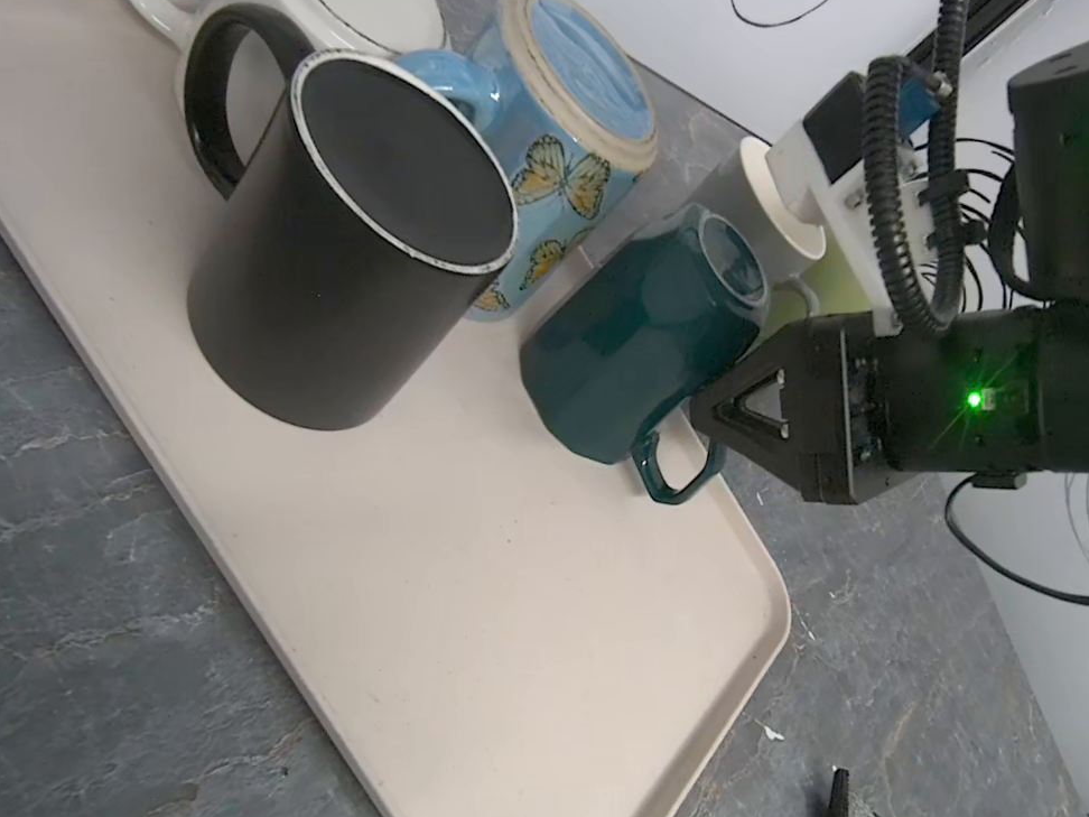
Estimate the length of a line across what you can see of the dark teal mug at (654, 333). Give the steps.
True size: about 12.8 cm
Opposite edges: (585, 456), (722, 215)
Apparent size = sqrt((722 - 585)^2 + (456 - 215)^2) = 277 px
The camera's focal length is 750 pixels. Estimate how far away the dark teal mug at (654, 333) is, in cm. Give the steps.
Distance = focal length * true size / apparent size = 750 * 12.8 / 277 = 34.7 cm
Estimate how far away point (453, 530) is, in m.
0.316
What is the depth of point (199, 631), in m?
0.235
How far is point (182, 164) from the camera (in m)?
0.294
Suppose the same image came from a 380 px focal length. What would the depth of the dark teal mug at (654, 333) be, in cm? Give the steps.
Distance = focal length * true size / apparent size = 380 * 12.8 / 277 = 17.6 cm
